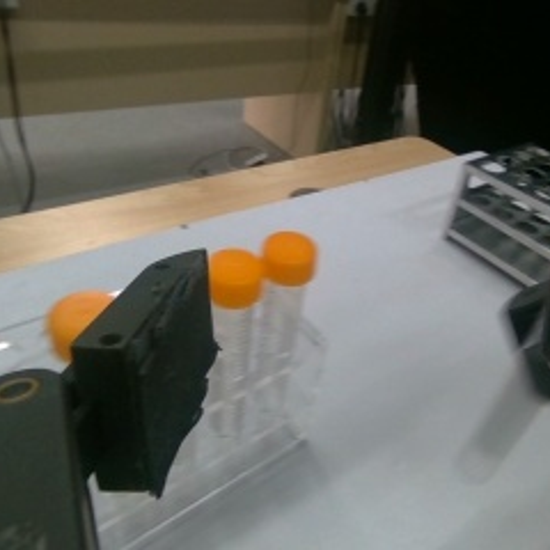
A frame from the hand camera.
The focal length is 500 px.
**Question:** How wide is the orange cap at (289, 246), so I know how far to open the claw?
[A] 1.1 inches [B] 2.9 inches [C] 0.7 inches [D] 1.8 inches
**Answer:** C

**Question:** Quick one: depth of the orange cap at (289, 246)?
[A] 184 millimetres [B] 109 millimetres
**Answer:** A

